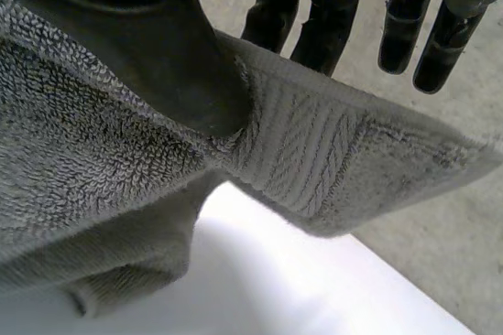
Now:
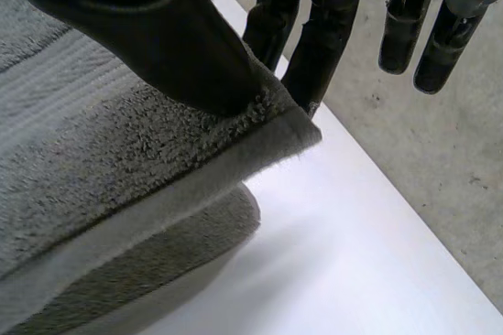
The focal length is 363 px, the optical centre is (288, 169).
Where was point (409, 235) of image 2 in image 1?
out of view
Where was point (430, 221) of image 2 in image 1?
[468, 322]
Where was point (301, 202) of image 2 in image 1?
out of view
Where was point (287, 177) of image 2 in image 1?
[319, 311]
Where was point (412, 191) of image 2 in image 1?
[440, 291]
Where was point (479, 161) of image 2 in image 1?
[501, 248]
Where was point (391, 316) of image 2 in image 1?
out of view
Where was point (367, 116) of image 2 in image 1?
[374, 221]
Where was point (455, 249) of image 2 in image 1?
out of view
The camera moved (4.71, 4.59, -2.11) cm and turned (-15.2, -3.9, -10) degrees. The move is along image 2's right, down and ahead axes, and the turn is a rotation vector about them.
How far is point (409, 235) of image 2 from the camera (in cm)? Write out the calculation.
Same point in image 1: out of view, so can't triangulate
Estimated depth ≈ 54.6 cm
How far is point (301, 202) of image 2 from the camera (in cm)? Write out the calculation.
Same point in image 1: out of view, so can't triangulate
Estimated depth ≈ 44.4 cm
